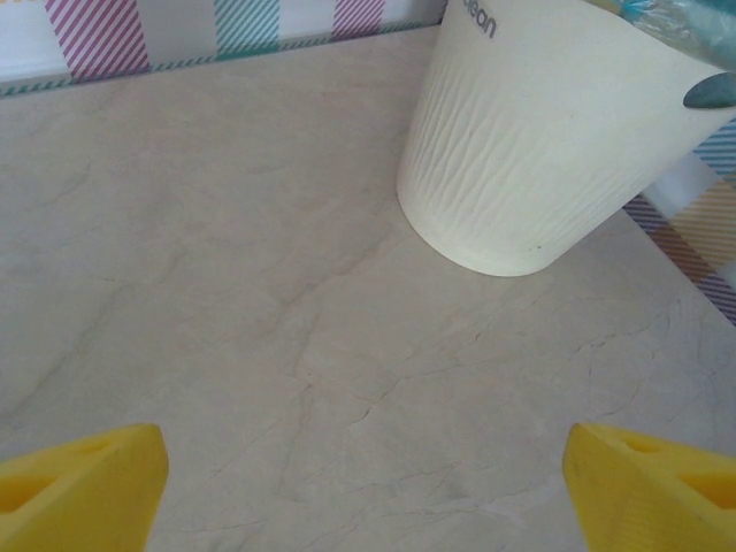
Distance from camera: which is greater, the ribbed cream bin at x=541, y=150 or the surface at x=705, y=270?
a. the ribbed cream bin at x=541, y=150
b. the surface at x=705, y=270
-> b
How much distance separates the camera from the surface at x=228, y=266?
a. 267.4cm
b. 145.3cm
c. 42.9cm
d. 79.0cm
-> c
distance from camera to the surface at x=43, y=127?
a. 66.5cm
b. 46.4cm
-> b
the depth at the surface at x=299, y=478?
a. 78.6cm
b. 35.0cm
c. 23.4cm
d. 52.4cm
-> b
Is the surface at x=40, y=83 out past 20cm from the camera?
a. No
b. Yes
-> b
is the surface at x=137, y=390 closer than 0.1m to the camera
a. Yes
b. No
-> b
